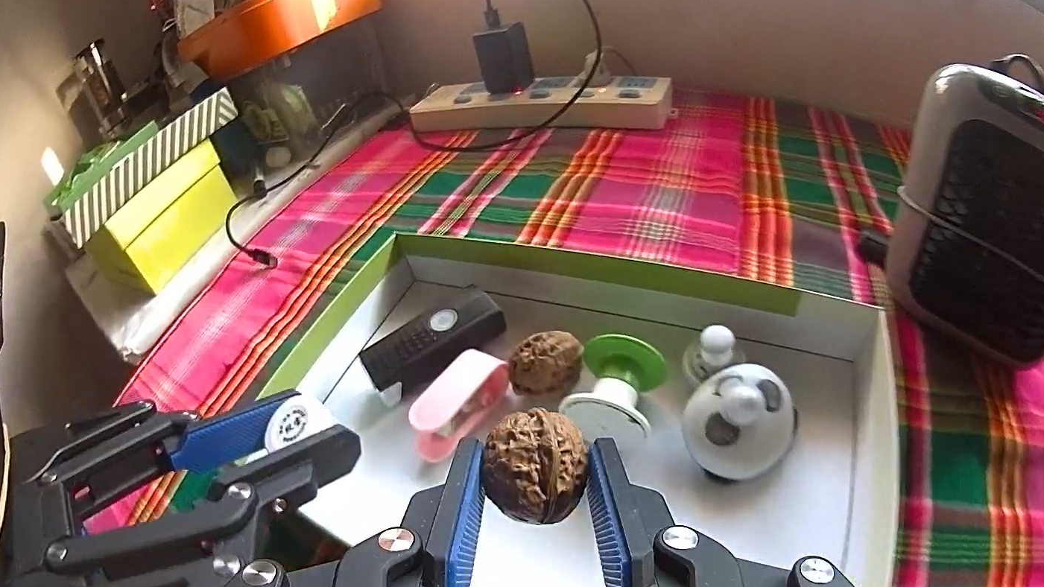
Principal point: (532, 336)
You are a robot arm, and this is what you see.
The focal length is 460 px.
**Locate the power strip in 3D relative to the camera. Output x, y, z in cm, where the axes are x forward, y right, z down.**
(33.2, 8.1, -19.0)

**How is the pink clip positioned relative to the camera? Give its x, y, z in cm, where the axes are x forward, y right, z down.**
(17.4, -2.2, 1.8)

